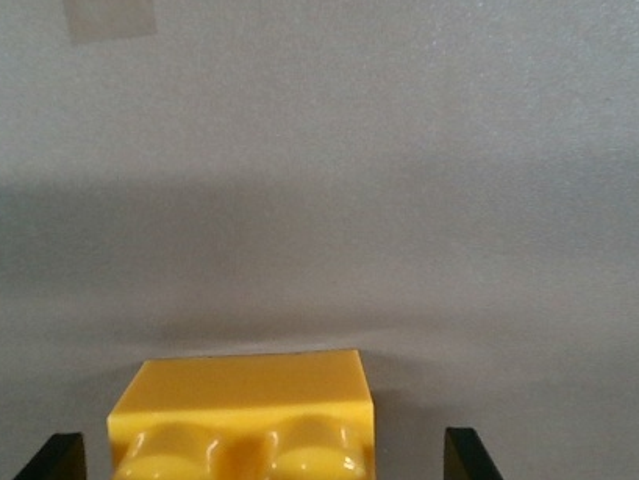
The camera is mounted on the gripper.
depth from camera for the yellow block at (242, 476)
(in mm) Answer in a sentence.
Looking through the camera, the yellow block at (242, 476) is about 141 mm away.
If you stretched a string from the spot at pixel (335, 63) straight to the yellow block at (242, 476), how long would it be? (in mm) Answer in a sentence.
The 3D distance between the spot at pixel (335, 63) and the yellow block at (242, 476) comes to 108 mm.
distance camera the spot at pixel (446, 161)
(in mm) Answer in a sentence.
As far as I can tell, the spot at pixel (446, 161) is 171 mm from the camera.
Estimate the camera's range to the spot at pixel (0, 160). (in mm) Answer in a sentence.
The spot at pixel (0, 160) has a depth from the camera of 163 mm.
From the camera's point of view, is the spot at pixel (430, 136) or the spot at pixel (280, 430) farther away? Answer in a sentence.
Of the spot at pixel (280, 430) and the spot at pixel (430, 136), the more remote from the camera is the spot at pixel (430, 136).
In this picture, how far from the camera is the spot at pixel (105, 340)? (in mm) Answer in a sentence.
The image puts the spot at pixel (105, 340) at a depth of 173 mm.
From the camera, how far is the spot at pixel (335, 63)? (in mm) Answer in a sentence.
In camera coordinates, the spot at pixel (335, 63) has a depth of 165 mm.
